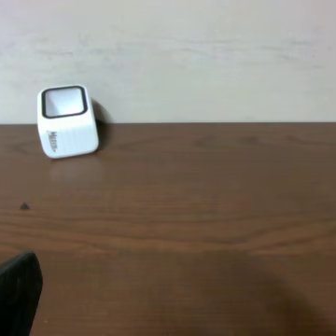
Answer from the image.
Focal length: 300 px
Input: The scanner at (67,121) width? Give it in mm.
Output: 87 mm
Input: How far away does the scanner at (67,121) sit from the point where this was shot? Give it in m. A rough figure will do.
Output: 0.47 m
